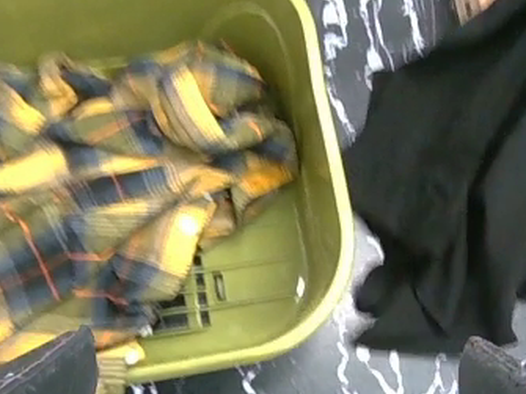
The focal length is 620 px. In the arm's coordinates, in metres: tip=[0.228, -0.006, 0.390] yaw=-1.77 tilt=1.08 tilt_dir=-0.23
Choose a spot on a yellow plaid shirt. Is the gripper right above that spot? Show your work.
Yellow plaid shirt: pixel (57, 204)
Spot straight below the gripper: (252, 378)
Gap right in the image ≈ -0.153 m
Gap up in the image ≈ 0.128 m
Image right, in the arm's axes = (cos(yaw), sin(yaw)) = (cos(-1.77), sin(-1.77)) = (-0.198, -0.980)
Image up, in the arm's axes = (-sin(yaw), cos(yaw)) = (0.980, -0.198)
Move = gap right × image right + gap up × image up = -0.153 × (-0.198, -0.980) + 0.128 × (0.980, -0.198) = (0.156, 0.125) m
Target = tip + move = (0.228, -0.006) + (0.156, 0.125) = (0.384, 0.119) m
Distance to move = √(0.156² + 0.125²) = 0.200 m
Lined up (within 0.02 m)? 0.200 ≥ 0.02, so no
